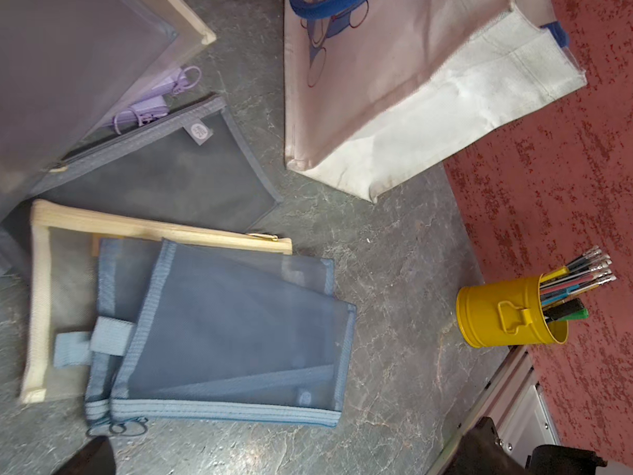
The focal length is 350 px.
- how far left or right do the fingers have to go to be in line with the canvas bag near <407, 74>
Use a full sentence.
- The sideways correction needed to align the end effector with the canvas bag near <407, 74> is 10 centimetres to the right.
- Up or down, and how much, to bring the fingers in line with the canvas bag near <407, 74> in the wrist camera picture? Use a full sentence.
- Looking through the wrist camera, the vertical separation between the gripper's forward line and the canvas bag near <407, 74> is 8 centimetres up.
- Would a 10 centimetres advance of the TCP along its approach vector fall short of the canvas bag near <407, 74>?
- Yes.
